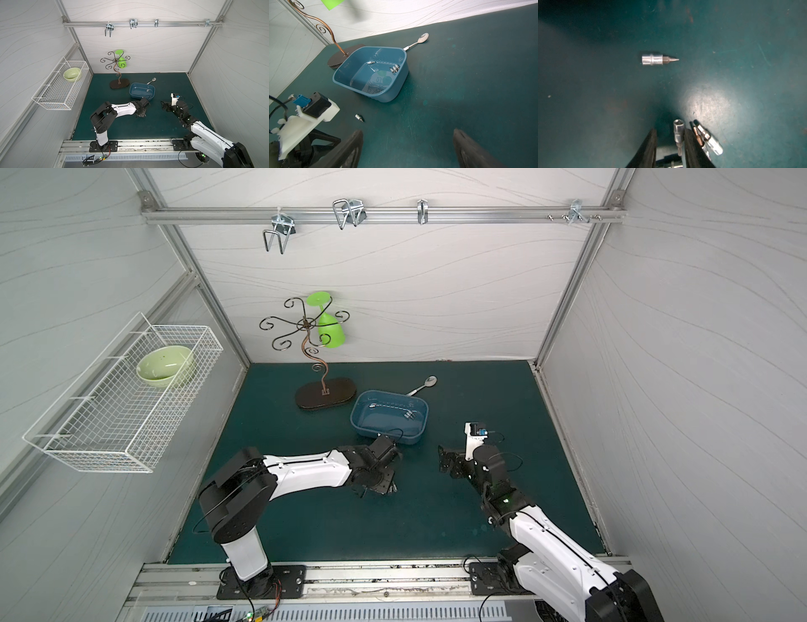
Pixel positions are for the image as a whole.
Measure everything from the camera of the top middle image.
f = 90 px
right of the claw: the storage box located at (x=397, y=87)? (yes/no)
=> No.
I need the approach-axis distance from the fingertips to the storage box located at (x=397, y=87).
=> 6.8 inches.
